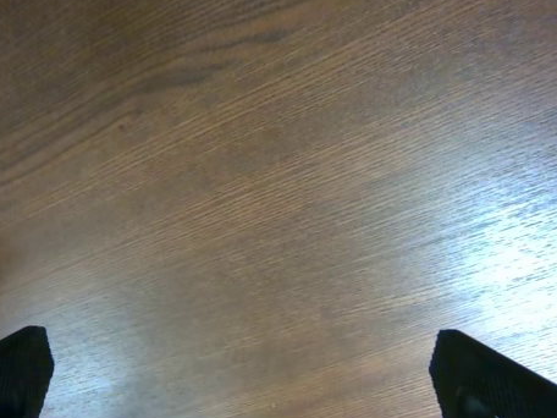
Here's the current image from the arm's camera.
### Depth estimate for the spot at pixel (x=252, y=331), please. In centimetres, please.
Around 29.2 centimetres.

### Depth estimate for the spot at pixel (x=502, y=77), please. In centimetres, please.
Around 22.7 centimetres.

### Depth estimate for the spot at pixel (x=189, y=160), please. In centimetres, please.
Around 25.0 centimetres.

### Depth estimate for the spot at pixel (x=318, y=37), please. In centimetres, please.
Around 22.3 centimetres.

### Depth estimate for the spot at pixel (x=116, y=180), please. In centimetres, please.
Around 25.7 centimetres.

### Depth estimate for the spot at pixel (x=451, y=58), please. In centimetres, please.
Around 22.5 centimetres.

